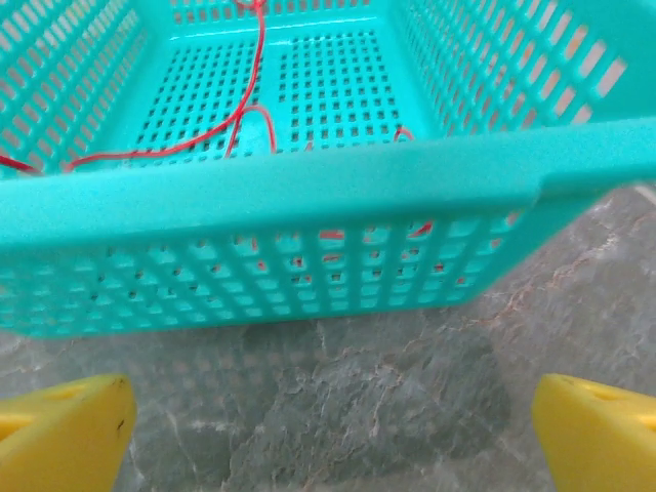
Operator: Estimate the distance between the camera and the spot at pixel (214, 366).
Robot: 155 millimetres
Operator: How far is the spot at pixel (256, 183) away from the teal basket seen at (308, 190)?
Robot: 8 millimetres
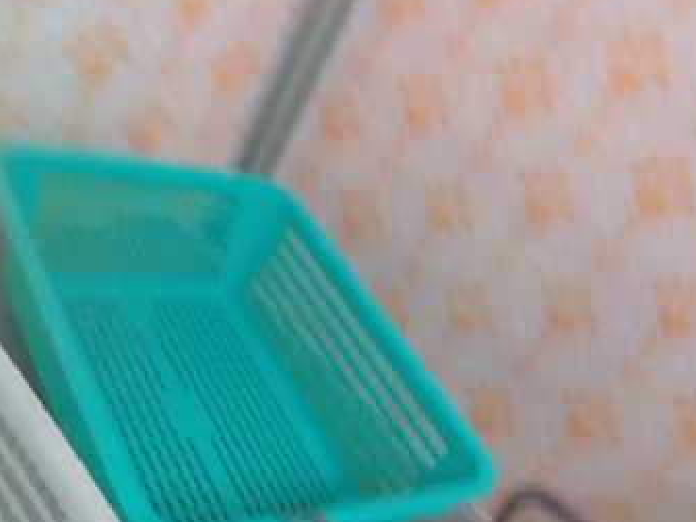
Operator: Estimate the distance between the camera and the spot at pixel (657, 153).
Robot: 615 millimetres
Operator: How far is the spot at pixel (62, 403) away from the spot at pixel (529, 442)?
Robot: 415 millimetres
